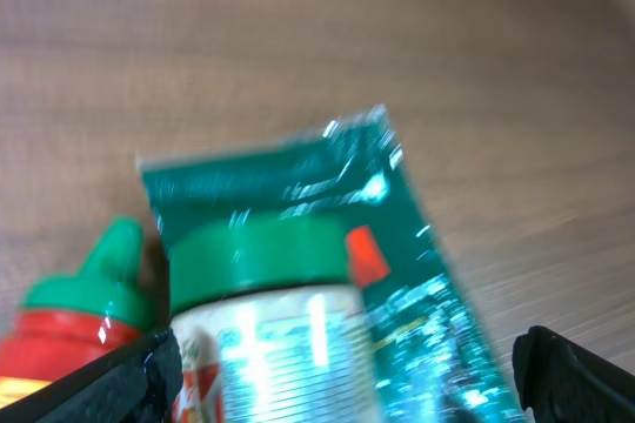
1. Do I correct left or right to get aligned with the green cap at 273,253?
left
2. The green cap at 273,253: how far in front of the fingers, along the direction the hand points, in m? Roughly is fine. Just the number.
0.03
